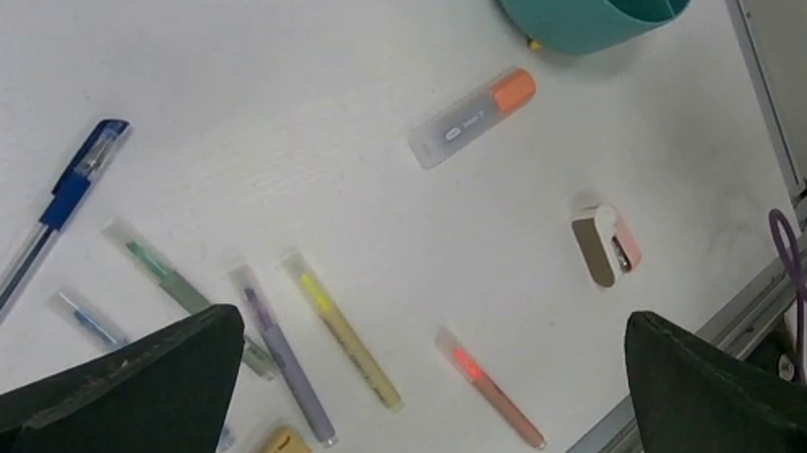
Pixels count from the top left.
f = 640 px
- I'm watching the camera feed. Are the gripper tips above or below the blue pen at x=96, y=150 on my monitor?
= below
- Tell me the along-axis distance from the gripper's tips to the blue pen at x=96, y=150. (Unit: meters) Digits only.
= 0.159
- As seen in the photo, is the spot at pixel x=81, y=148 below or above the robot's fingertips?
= above
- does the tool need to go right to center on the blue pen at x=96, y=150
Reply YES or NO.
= NO
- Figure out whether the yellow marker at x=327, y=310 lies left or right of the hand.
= left
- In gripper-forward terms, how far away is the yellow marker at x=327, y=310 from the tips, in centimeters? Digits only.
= 13.2
